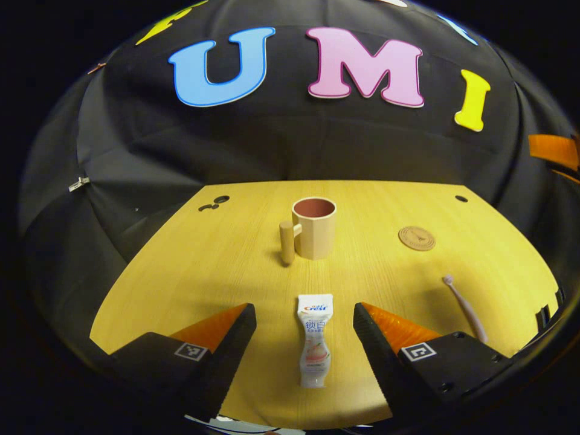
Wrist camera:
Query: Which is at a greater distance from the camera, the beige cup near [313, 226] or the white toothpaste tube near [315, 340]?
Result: The beige cup lies farther out.
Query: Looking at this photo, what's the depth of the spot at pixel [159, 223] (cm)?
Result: 65 centimeters.
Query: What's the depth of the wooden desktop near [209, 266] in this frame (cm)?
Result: 34 centimeters from the camera.
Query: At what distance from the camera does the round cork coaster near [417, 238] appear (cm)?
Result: Somewhere near 36 centimeters.
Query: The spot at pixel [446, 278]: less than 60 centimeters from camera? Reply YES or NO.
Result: YES
